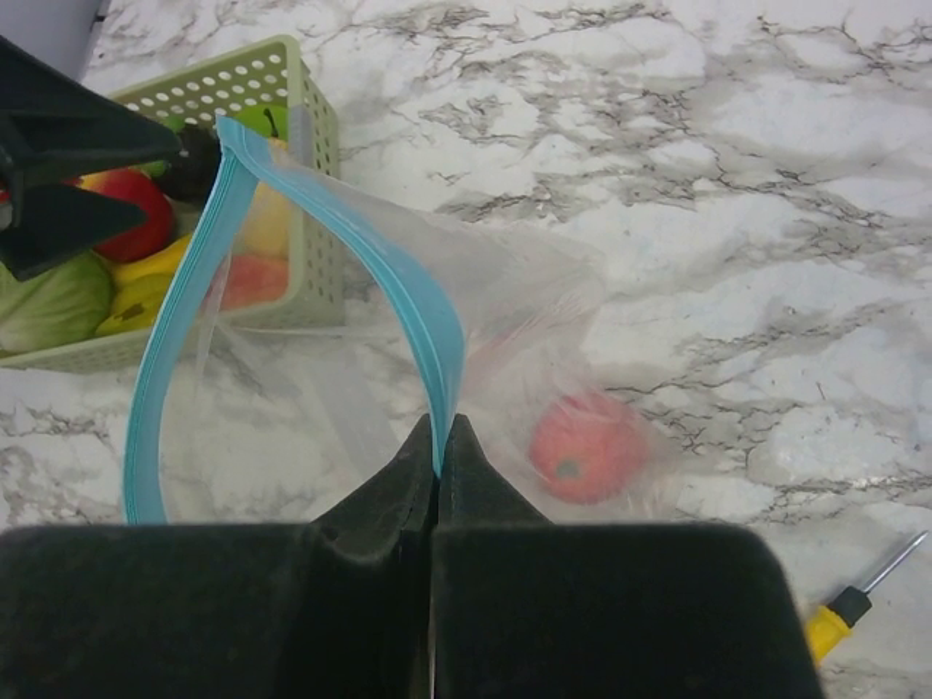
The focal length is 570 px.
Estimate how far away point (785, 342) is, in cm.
35.1
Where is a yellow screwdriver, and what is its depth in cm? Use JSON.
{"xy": [845, 605], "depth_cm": 30.3}
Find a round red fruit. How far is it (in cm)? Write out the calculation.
Position in the image: (587, 447)
Edges: (546, 486), (627, 406)
Span in the image = sqrt((627 - 546)^2 + (486 - 406)^2) = 114 px
True span ≈ 7.3 cm
Depth = focal length * true span / span in the image = 570 * 7.3 / 114 = 36.5 cm
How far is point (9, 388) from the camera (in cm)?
52.9
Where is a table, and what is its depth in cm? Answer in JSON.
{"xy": [728, 175], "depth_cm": 38.3}
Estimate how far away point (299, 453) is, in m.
0.429
